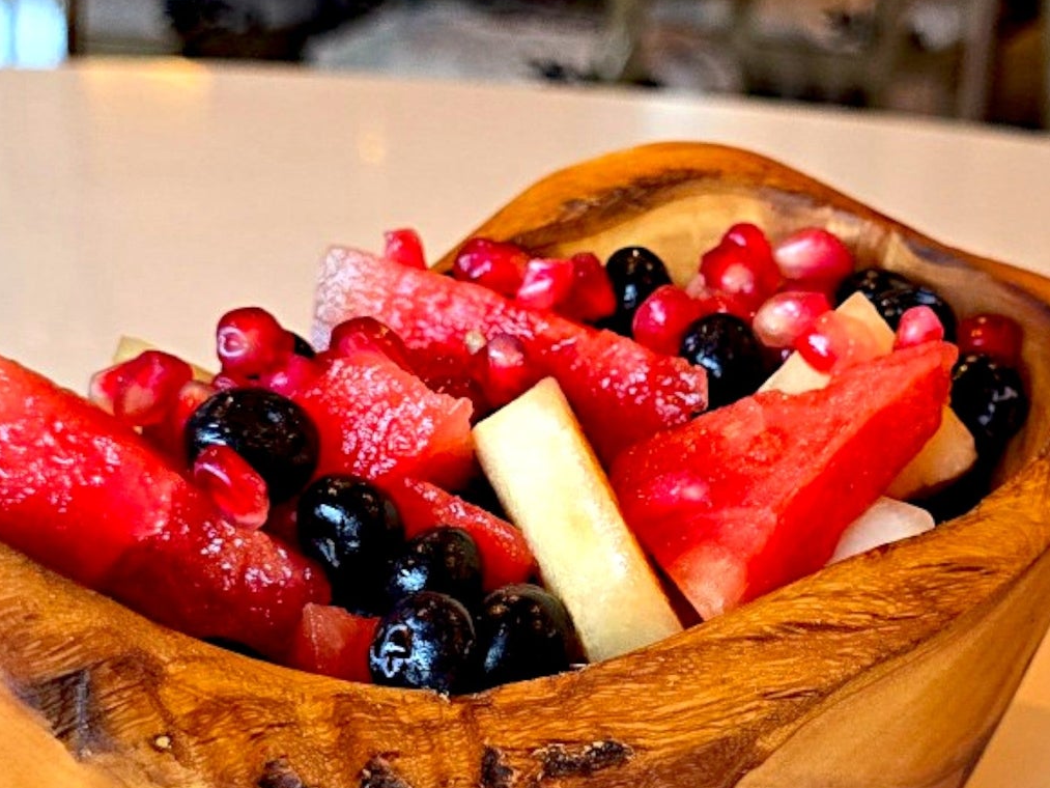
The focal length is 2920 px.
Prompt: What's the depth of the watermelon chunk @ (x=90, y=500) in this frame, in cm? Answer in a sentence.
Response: The z-distance from the camera to the watermelon chunk @ (x=90, y=500) is 35 cm.

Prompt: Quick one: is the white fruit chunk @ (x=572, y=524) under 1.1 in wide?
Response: Yes

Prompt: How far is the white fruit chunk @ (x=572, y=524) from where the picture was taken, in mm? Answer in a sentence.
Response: The estimated depth of the white fruit chunk @ (x=572, y=524) from the camera is 371 mm.

